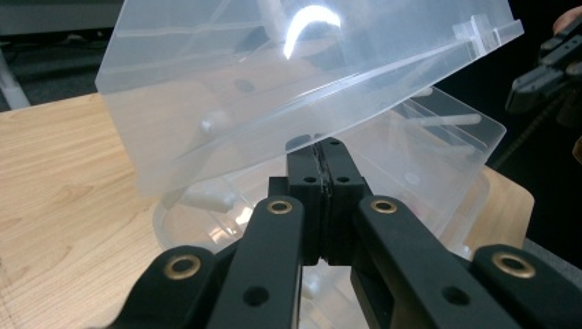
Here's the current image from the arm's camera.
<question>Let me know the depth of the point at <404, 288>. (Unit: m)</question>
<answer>The camera is 0.054 m from the point at <404, 288>.</answer>
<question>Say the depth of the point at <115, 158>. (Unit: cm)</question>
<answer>The point at <115, 158> sits about 37.3 cm away.</answer>
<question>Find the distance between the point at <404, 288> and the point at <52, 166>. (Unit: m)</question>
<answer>Just about 0.415 m.</answer>
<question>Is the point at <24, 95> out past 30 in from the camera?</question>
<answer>Yes.</answer>
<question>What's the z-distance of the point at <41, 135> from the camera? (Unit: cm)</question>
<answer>About 37.3 cm.</answer>
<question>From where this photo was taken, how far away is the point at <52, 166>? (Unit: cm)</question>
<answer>The point at <52, 166> sits about 34.3 cm away.</answer>
